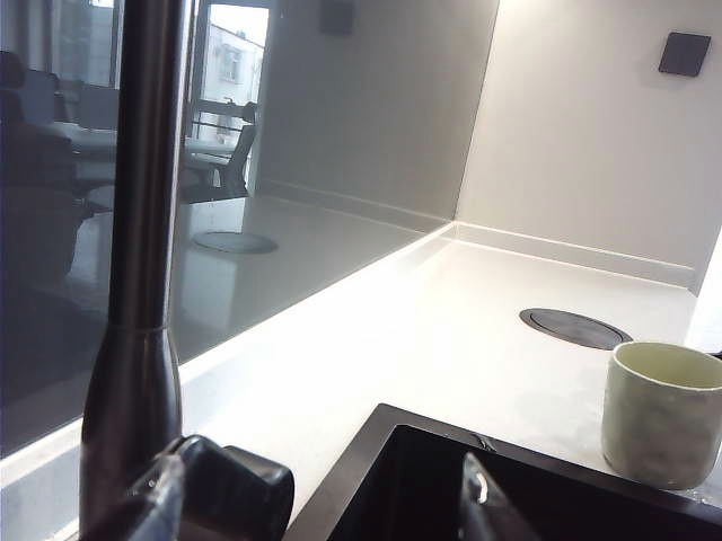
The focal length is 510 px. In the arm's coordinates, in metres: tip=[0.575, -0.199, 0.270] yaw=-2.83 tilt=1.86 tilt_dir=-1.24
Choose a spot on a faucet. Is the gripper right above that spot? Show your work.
Faucet: pixel (227, 490)
Spot straight below the gripper: below the picture
Gap right in the picture ≈ -0.037 m
Gap up in the picture ≈ 0.072 m
Picture right, in the arm's axes = (cos(yaw), sin(yaw)) = (cos(-2.83), sin(-2.83)) = (-0.952, -0.307)
Picture up, in the arm's axes = (-sin(yaw), cos(yaw)) = (0.307, -0.952)
Move = gap right × picture right + gap up × picture up = -0.037 × (-0.952, -0.307) + 0.072 × (0.307, -0.952) = (0.057, -0.057) m
Goal = tip + move = (0.575, -0.199) + (0.057, -0.057) = (0.632, -0.256) m
Length of the move = √(0.057² + (-0.057)²) = 0.081 m
Lined up (within 0.02 m)? 0.081 ≥ 0.02, so no
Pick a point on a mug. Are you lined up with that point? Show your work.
Mug: pixel (662, 397)
Spot straight below the gripper: below the picture
Gap right in the picture ≈ 0.240 m
Gap up in the picture ≈ 0.282 m
Picture right, in the arm's axes = (cos(yaw), sin(yaw)) = (cos(-2.83), sin(-2.83)) = (-0.952, -0.307)
Picture up, in the arm's axes = (-sin(yaw), cos(yaw)) = (0.307, -0.952)
Move = gap right × picture right + gap up × picture up = 0.240 × (-0.952, -0.307) + 0.282 × (0.307, -0.952) = (-0.142, -0.342) m
Goal = tip + move = (0.575, -0.199) + (-0.142, -0.342) = (0.433, -0.541) m
Length of the move = √((-0.142)² + (-0.342)²) = 0.370 m
Lined up (within 0.02 m)? 0.370 ≥ 0.02, so no
